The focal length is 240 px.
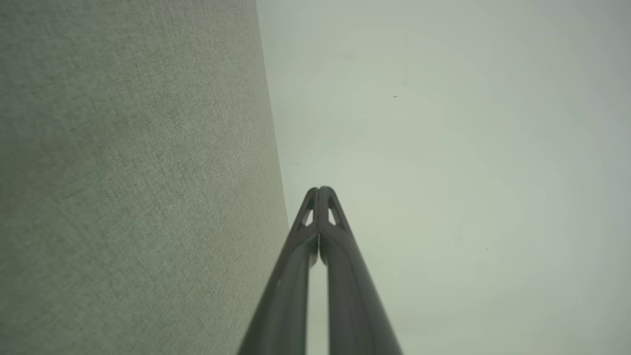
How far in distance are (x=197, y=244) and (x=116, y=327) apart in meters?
0.084

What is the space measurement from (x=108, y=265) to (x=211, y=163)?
12.5 centimetres

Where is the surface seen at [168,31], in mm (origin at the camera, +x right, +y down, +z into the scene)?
(-114, -122, 178)

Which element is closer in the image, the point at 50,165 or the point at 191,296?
the point at 50,165

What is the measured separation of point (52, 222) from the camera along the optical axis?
106 millimetres

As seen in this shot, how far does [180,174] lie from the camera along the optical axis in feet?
0.632

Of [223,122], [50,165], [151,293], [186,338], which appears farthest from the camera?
[223,122]

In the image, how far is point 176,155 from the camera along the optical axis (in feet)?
0.616

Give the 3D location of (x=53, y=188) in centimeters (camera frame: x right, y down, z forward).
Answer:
(-12.5, 0.0, 10.7)

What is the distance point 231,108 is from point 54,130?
182mm

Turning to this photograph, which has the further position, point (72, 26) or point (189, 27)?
point (189, 27)

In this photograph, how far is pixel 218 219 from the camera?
0.812 feet

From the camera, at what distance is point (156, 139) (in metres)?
0.168

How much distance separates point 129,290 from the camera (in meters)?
0.148

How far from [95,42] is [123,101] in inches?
1.32

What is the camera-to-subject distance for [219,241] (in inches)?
9.75

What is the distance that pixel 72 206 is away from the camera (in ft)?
0.378

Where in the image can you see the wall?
(443, 148)
